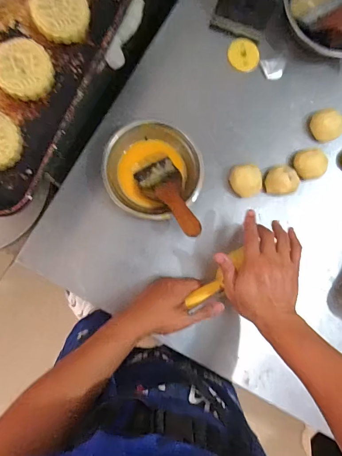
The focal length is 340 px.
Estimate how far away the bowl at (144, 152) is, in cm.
59.6
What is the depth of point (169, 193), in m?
0.561
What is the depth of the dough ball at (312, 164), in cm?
62.6
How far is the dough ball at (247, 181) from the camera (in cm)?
61.8
